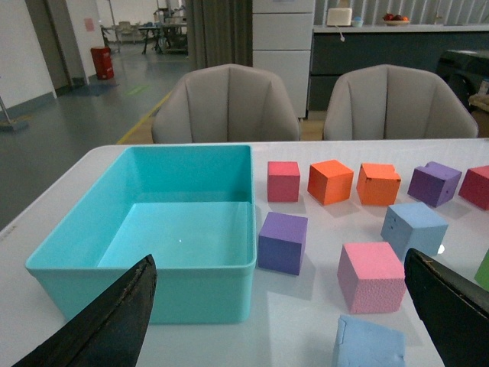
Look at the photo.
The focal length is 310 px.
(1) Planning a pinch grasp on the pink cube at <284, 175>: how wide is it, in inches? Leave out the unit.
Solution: 2.3
